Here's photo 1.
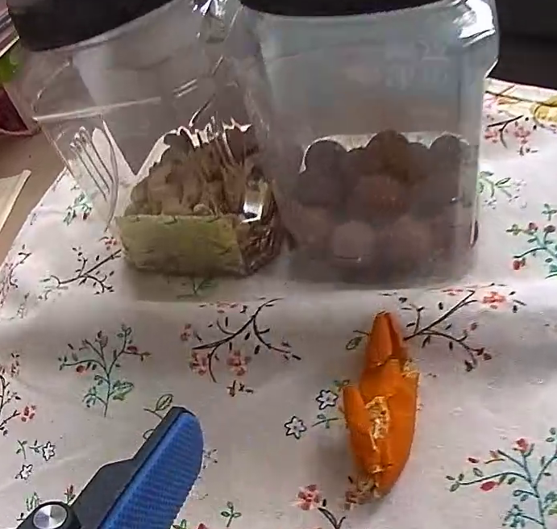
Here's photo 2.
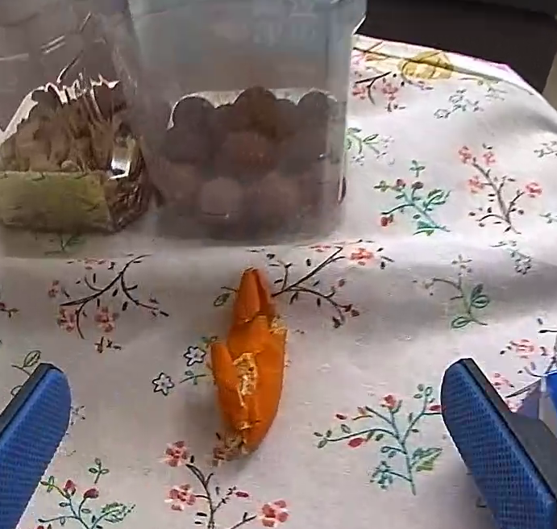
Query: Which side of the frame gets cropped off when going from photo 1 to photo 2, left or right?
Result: left
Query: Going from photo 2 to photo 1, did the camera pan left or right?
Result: left
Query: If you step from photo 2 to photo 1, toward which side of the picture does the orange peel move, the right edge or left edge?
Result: right edge
